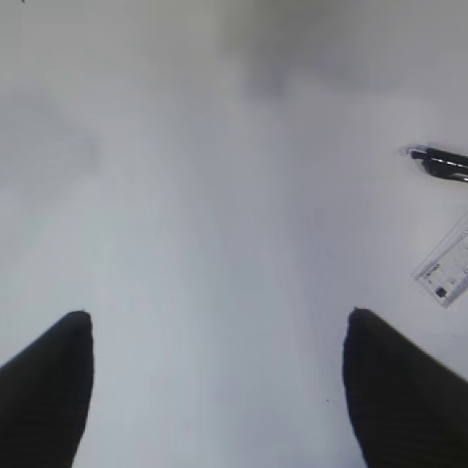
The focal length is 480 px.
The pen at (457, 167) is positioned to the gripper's right.
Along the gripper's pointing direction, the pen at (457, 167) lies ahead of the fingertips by 0.182 m.
